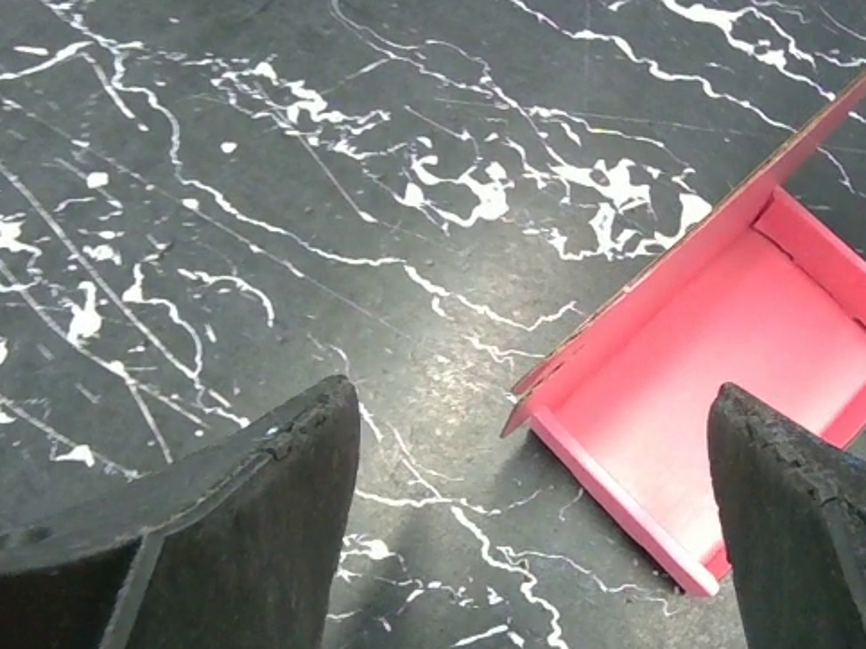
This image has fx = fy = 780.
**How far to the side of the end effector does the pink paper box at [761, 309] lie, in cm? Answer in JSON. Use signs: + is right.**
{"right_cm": 8.6}

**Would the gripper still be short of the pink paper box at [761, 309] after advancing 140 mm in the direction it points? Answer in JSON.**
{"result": false}

